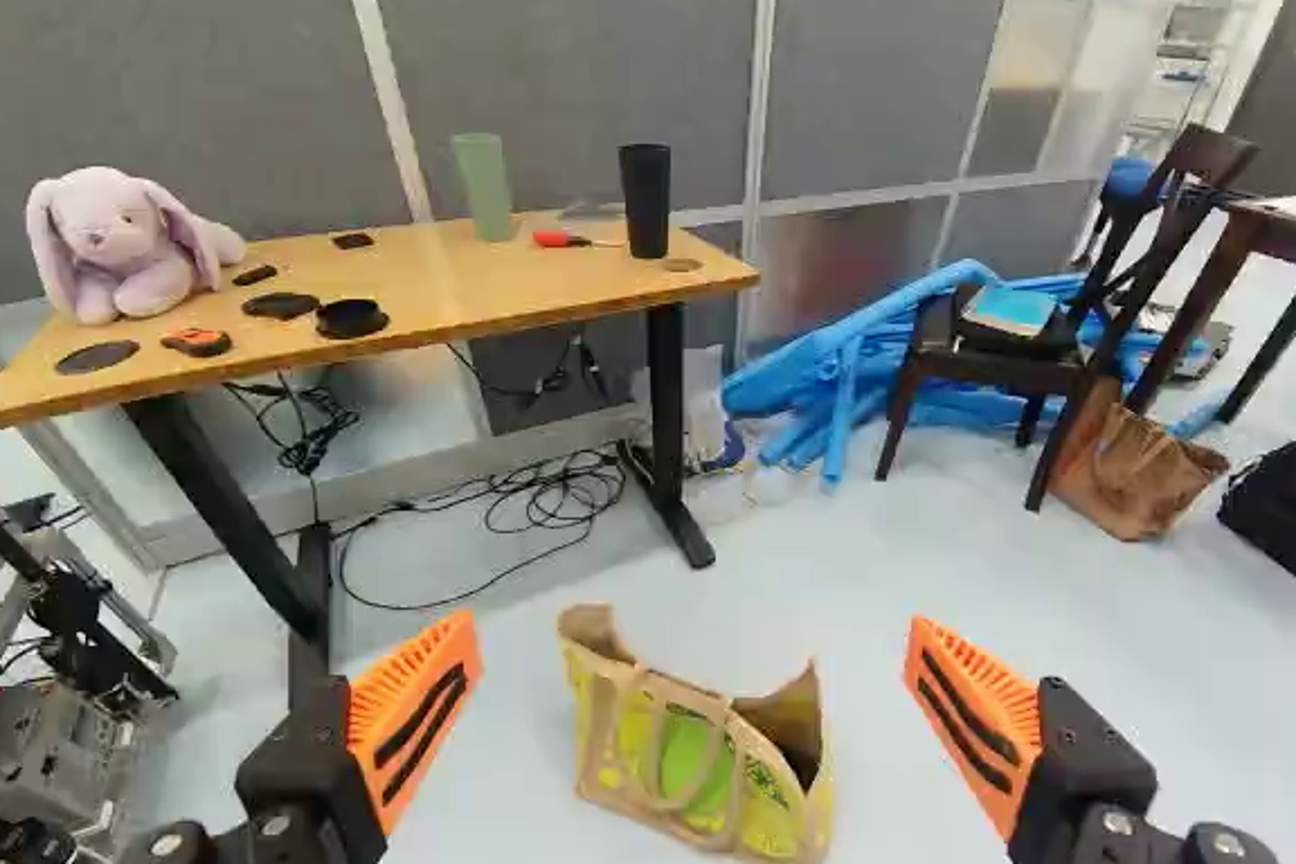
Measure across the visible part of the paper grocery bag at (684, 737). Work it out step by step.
True size ≈ 41.1 cm
Opposite edges: (576, 707), (831, 779)
Size in pixels = √((831 - 576)² + (779 - 707)²) = 265 px
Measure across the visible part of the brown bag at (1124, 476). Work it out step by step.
True size ≈ 29.1 cm
Opposite edges: (1094, 520), (1162, 425)
Size in pixels = √((1162 - 1094)² + (520 - 425)²) = 117 px
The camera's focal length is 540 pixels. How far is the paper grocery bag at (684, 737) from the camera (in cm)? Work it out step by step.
Distance = focal length × true size / size in pixels = 540 × 41.1 / 265 = 83.8 cm
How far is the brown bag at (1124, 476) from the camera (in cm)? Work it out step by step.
Distance = focal length × true size / size in pixels = 540 × 29.1 / 117 = 134.3 cm
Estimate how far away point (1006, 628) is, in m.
1.222
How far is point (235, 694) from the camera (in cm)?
107.9
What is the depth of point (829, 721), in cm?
105.7
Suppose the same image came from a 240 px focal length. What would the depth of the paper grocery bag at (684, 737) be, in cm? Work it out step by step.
Distance = focal length × true size / size in pixels = 240 × 41.1 / 265 = 37.2 cm
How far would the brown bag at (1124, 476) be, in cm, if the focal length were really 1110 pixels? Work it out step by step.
Distance = focal length × true size / size in pixels = 1110 × 29.1 / 117 = 276.1 cm
